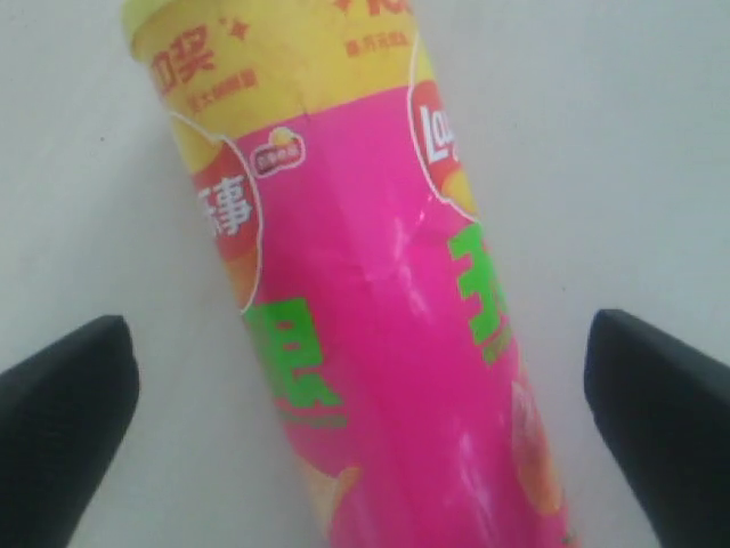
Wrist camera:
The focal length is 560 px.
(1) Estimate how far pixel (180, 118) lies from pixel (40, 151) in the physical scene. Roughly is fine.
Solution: 0.10m.
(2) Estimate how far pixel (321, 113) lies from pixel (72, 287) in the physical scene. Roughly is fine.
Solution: 0.13m.
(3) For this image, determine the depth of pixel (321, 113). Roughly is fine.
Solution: 0.10m.
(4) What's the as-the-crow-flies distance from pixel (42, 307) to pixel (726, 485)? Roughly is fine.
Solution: 0.19m.
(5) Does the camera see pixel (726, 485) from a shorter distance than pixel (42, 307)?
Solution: Yes.
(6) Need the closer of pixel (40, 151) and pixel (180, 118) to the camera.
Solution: Pixel (180, 118).
